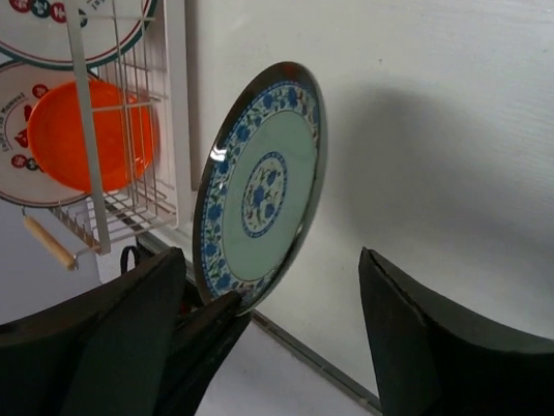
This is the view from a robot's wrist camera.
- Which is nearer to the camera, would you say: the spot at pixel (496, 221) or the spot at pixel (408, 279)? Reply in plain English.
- Of the spot at pixel (496, 221) and the spot at pixel (408, 279), nearest the camera position is the spot at pixel (408, 279).
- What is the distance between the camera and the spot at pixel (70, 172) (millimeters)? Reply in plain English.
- The distance from the camera to the spot at pixel (70, 172) comes out to 539 millimeters.
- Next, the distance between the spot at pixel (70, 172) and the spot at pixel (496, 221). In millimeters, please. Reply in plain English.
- Between the spot at pixel (70, 172) and the spot at pixel (496, 221), the distance is 502 millimeters.
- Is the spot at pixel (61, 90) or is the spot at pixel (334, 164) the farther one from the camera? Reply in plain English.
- Of the spot at pixel (61, 90) and the spot at pixel (334, 164), the camera is farther from the spot at pixel (61, 90).
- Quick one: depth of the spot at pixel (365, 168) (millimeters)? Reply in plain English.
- Measured from the camera, the spot at pixel (365, 168) is 368 millimeters away.
